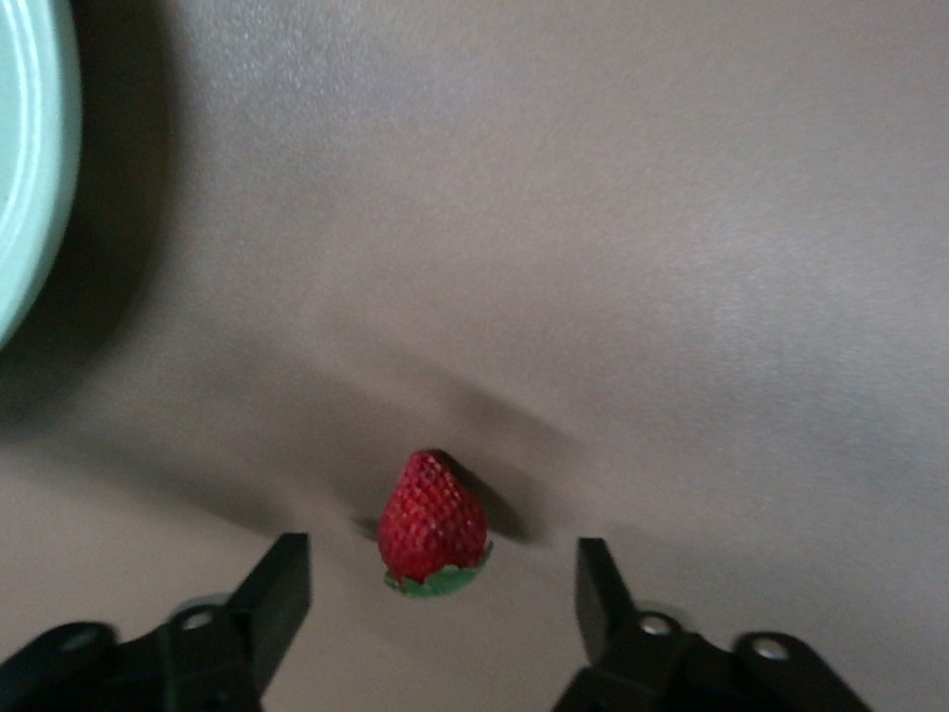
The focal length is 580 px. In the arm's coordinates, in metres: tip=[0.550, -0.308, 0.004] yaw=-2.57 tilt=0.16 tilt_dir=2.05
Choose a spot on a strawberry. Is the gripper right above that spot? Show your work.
Strawberry: at (432, 522)
Where the gripper would land: (443, 579)
Gap right in the picture ≈ -0.001 m
Gap up in the picture ≈ 0.024 m
Picture right, in the arm's axes = (cos(yaw), sin(yaw)) = (cos(-2.57), sin(-2.57)) = (-0.841, -0.541)
Picture up, in the arm's axes = (-sin(yaw), cos(yaw)) = (0.541, -0.841)
Move = gap right × picture right + gap up × picture up = -0.001 × (-0.841, -0.541) + 0.024 × (0.541, -0.841) = (0.014, -0.020) m
Target = tip + move = (0.550, -0.308) + (0.014, -0.020) = (0.564, -0.328) m
Distance to move = √(0.014² + (-0.020)²) = 0.024 m
Lined up (within 0.02 m)? 0.024 ≥ 0.02, so no
